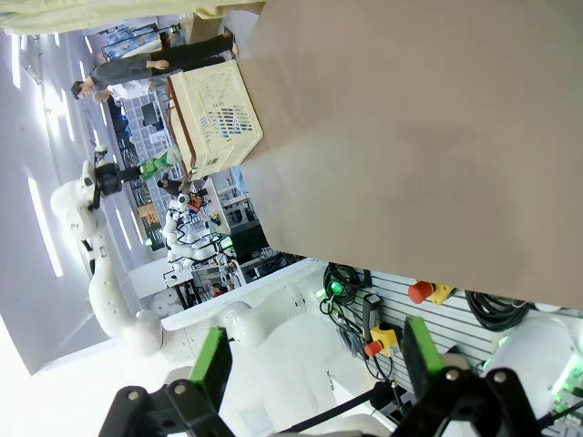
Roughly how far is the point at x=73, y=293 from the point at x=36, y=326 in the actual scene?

0.71m.

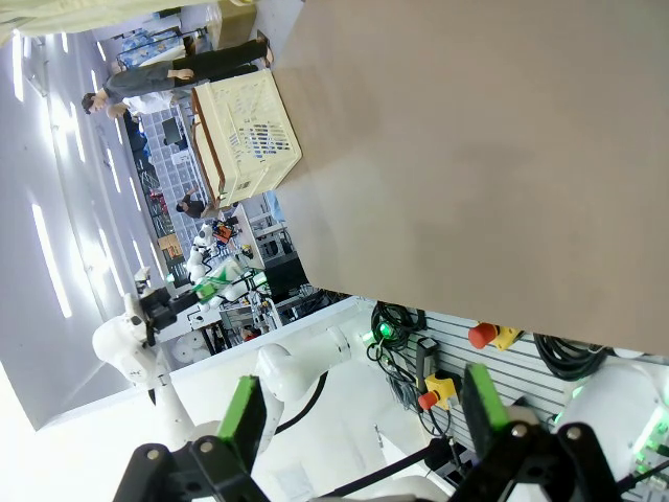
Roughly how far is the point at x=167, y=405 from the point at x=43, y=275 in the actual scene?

2.04m.

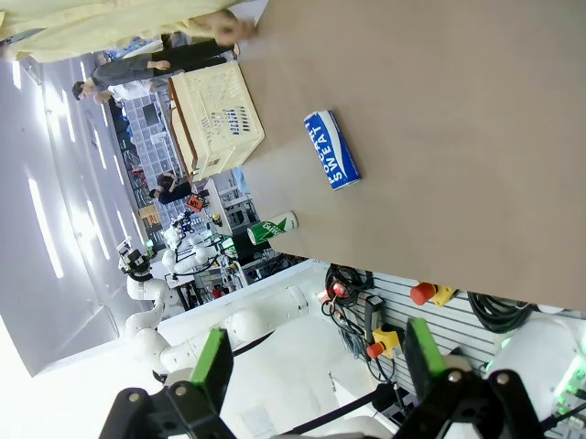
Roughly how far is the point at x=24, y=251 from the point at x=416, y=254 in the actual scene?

2.56m.

